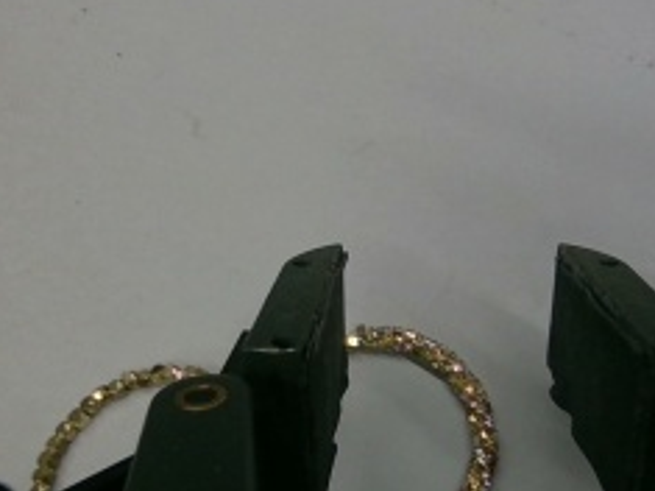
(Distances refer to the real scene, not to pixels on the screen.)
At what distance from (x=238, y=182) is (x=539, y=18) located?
0.309 ft

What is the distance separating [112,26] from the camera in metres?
0.187

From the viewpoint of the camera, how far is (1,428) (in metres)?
0.127

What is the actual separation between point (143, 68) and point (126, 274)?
2.59 inches

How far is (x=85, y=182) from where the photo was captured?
0.157 meters

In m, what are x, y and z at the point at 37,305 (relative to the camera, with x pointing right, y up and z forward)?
(-0.063, -0.013, 0.140)

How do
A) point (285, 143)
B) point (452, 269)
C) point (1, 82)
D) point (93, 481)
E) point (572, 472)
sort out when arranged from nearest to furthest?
point (93, 481)
point (572, 472)
point (452, 269)
point (285, 143)
point (1, 82)

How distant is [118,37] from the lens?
0.604ft

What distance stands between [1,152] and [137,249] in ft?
0.173

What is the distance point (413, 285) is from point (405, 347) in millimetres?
14

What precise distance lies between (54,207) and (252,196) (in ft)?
0.159

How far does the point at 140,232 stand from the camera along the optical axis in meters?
0.146

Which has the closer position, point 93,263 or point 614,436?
point 614,436

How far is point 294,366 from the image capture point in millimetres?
71

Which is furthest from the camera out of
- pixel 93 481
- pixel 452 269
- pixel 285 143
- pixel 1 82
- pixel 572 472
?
pixel 1 82

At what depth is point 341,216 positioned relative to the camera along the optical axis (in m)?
0.140

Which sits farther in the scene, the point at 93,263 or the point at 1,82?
the point at 1,82

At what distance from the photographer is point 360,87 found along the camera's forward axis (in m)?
0.159

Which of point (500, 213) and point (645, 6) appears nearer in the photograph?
point (500, 213)

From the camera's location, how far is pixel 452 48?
0.162 metres

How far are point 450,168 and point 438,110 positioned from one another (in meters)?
0.019

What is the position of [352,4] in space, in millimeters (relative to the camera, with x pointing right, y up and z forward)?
(8, 70, 177)

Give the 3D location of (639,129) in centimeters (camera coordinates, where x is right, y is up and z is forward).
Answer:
(7.6, 2.8, 13.9)
